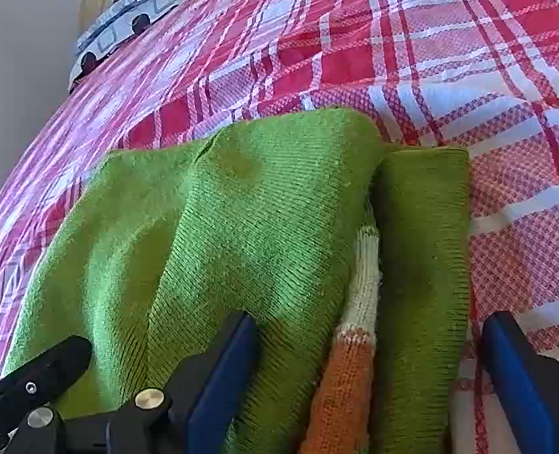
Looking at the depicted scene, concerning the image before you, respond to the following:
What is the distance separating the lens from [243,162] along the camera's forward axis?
170mm

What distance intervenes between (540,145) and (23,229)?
0.586m

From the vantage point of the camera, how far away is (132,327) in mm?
139

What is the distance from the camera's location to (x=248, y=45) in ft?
1.334

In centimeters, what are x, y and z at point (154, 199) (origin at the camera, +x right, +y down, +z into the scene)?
(-6.5, -1.3, 20.3)

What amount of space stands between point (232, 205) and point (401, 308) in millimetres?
74

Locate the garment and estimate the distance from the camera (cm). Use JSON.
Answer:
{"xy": [264, 220], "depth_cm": 13.8}

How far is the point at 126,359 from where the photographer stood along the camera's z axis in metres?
0.131

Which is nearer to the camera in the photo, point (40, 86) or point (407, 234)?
point (407, 234)

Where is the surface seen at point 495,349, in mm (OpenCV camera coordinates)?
(53, 32, 89)

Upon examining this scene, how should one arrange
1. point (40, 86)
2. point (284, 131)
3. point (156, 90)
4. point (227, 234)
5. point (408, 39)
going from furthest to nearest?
1. point (40, 86)
2. point (156, 90)
3. point (408, 39)
4. point (284, 131)
5. point (227, 234)

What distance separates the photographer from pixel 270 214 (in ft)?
0.453

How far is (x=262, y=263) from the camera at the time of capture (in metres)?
0.128

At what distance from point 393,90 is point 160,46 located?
2.288 ft

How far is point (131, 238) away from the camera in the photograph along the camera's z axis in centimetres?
18.0

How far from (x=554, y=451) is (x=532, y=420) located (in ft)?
0.040

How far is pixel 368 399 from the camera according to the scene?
0.095 meters

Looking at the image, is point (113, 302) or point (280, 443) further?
point (113, 302)
